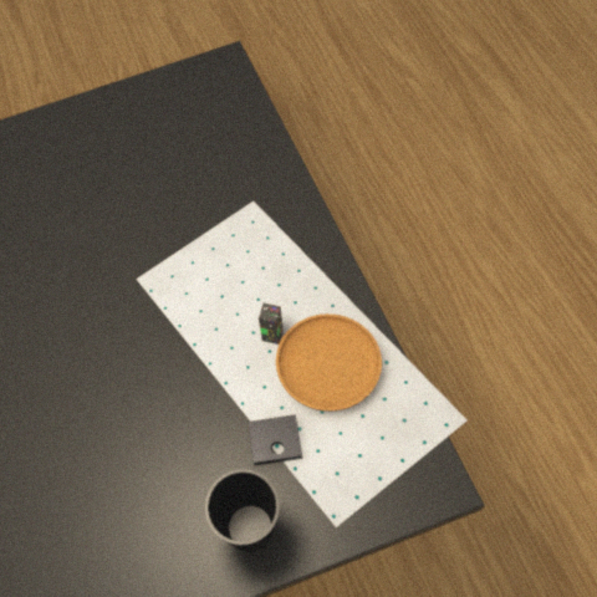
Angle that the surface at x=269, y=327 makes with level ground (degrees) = 90
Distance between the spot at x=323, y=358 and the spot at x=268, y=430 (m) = 0.128
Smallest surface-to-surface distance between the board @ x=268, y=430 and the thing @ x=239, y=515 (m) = 0.047
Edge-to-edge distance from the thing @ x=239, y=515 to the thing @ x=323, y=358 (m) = 0.134
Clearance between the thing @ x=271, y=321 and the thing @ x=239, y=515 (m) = 0.210
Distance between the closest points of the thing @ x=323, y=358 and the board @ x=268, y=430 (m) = 0.015
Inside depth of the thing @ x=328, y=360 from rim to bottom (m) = 0.016
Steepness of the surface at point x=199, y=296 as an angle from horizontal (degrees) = 0
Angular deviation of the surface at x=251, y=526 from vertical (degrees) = 90
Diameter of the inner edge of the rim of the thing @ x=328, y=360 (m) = 0.131
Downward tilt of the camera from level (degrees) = 61
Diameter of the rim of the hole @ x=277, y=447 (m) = 0.017
